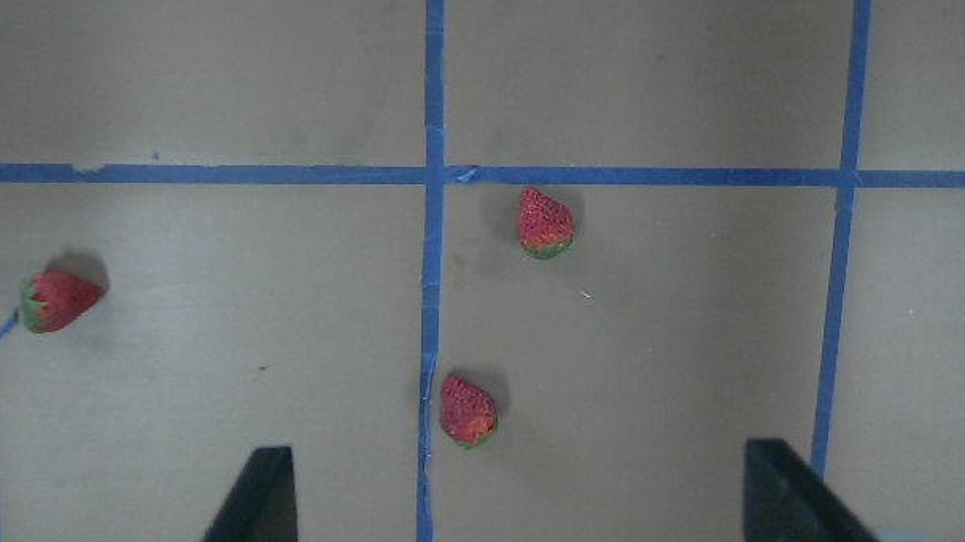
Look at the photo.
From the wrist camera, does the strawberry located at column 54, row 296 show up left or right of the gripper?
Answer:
I'm going with left.
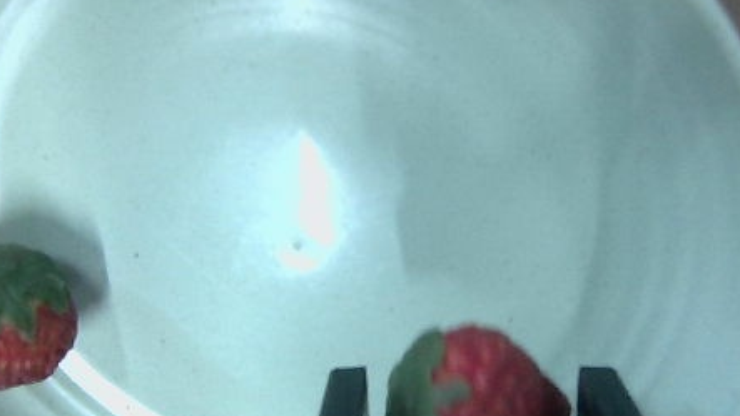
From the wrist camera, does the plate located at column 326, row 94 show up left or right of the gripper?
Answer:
I'm going with left.
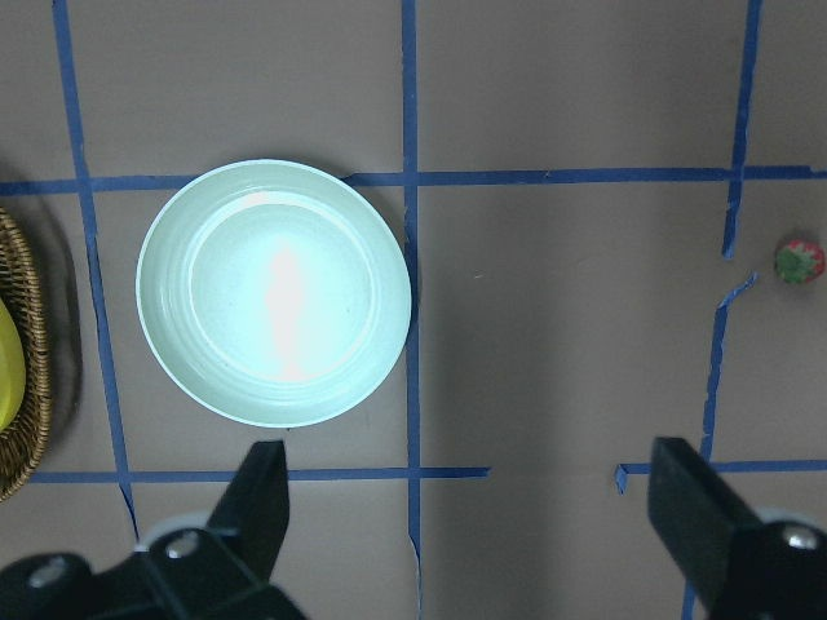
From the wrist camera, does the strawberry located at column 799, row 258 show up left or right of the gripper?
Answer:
I'm going with right.
